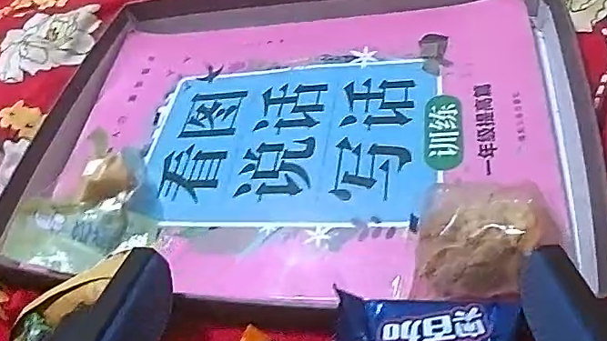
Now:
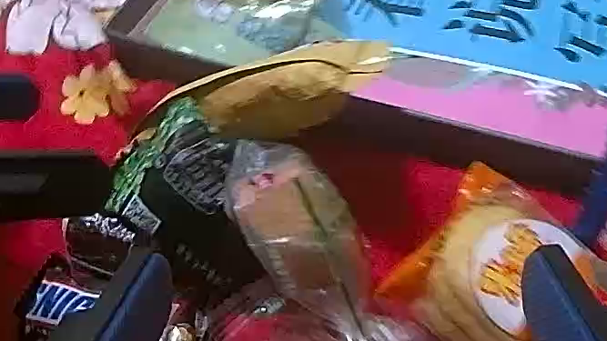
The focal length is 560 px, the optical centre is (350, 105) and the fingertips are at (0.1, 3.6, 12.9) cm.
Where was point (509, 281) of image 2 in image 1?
out of view
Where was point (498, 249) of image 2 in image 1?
out of view
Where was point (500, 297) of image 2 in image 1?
out of view
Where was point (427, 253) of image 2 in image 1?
out of view
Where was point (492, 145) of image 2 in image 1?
[257, 311]
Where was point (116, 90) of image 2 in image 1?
out of view
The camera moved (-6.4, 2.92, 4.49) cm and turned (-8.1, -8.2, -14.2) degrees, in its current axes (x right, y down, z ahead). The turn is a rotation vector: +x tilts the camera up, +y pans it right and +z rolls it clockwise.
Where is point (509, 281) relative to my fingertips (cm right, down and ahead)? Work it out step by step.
Match in image 1: out of view, so can't triangulate
Estimated depth: about 13.3 cm
Right of the camera: about 4.0 cm
Down from the camera: about 4.5 cm
From the fingertips = (right, down, depth) - fingertips = (4.0, 4.5, 13.3) - (0.1, 3.6, 12.9) = (3.9, 0.9, 0.4) cm
Between the fingers? maybe
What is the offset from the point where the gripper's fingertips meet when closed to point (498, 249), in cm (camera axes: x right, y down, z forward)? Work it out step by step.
Match in image 1: out of view, so can't triangulate
Estimated depth: about 13.9 cm
Right of the camera: about 3.8 cm
Down from the camera: about 3.8 cm
From the fingertips = (right, down, depth) - fingertips = (3.8, 3.8, 13.9) - (0.1, 3.6, 12.9) = (3.7, 0.2, 1.0) cm
Between the fingers? maybe
